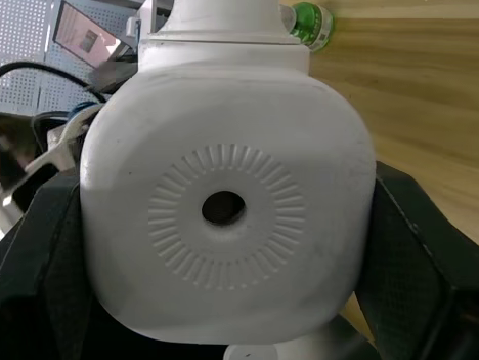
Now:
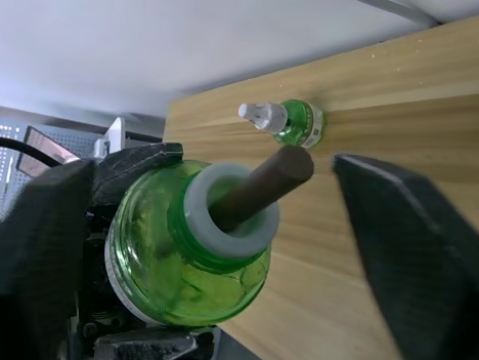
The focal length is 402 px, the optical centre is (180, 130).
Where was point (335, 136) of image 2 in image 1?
[340, 44]
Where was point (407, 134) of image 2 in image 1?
[402, 50]
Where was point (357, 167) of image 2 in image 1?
on the gripper
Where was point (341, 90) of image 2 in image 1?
out of view
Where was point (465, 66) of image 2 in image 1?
out of view
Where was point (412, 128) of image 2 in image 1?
[408, 45]
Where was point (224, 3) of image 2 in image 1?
out of view
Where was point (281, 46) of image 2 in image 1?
out of view
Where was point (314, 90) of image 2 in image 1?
out of view
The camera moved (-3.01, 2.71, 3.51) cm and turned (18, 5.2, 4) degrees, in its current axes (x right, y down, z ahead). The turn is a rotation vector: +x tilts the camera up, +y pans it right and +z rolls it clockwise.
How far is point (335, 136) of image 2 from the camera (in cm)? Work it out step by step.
Match in image 1: (340, 44)
Lens distortion: small
Corrected for the turn = (340, 44) rotated by (-18, -5.2, -4) degrees = (294, 163)
Parallax in x = 294 - 335 = -41 px
Pixels from centre = 294 - 180 = 114 px
Depth = (focal length * move right - pixels from centre * move ahead) / parallax = (402 * (-3.01) - 114 * 3.51) / (-41) = (-1210.02 - 400.14) / (-41) = -1610.16 / (-41) = 39.3 cm
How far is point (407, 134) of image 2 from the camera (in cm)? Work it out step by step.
Match in image 1: (402, 50)
Lens distortion: small
Corrected for the turn = (402, 50) rotated by (-18, -5.2, -4) degrees = (352, 165)
Parallax in x = 352 - 407 = -55 px
Pixels from centre = 352 - 180 = 172 px
Depth = (focal length * move right - pixels from centre * move ahead) / parallax = (402 * (-3.01) - 172 * 3.51) / (-55) = (-1210.02 - 603.72) / (-55) = -1813.74 / (-55) = 33.0 cm
